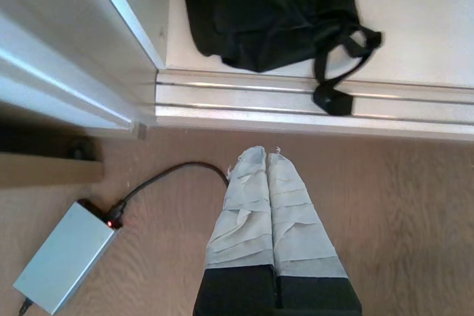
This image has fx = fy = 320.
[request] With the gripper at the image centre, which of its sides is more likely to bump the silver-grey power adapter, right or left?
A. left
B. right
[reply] A.
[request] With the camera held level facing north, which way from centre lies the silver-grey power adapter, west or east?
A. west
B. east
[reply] A.
